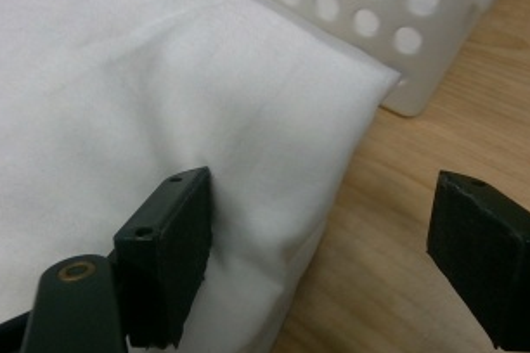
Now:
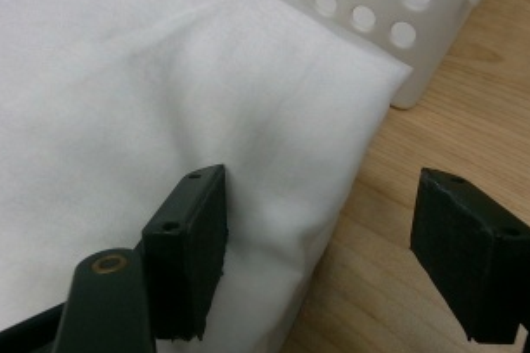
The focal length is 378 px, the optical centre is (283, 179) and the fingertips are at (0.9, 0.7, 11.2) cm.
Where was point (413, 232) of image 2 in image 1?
[430, 236]
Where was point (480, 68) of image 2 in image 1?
[506, 55]
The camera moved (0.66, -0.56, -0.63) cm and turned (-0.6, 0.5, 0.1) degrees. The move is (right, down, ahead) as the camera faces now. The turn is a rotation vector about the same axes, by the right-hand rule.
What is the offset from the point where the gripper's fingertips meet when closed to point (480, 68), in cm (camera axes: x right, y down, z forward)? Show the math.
In image 1: (506, 55)
Lens distortion: small
Corrected for the turn = (506, 55) rotated by (0.6, -0.5, -0.1) degrees = (502, 51)
Disparity in x = 502 - 480 = 22 px
Pixels from centre = 502 - 283 = 219 px
Depth = (focal length · move right - pixels from centre · move ahead) / disparity = (378 · 0.66 - 219 · (-0.63)) / 22 = (249.48 - (-137.97)) / 22 = 387.45 / 22 = 17.6 cm
Right of the camera = (x - centre x) · depth / focal length = (480 - 283) · 17.6 / 378 = 9.2 cm
Down from the camera = (y - centre y) · depth / focal length = (68 - 179) · 17.6 / 378 = -5.2 cm
Offset = (right, down, depth) - fingertips = (9.2, -5.2, 17.6) - (0.9, 0.7, 11.2) = (8.3, -5.9, 6.4) cm
Between the fingers? no
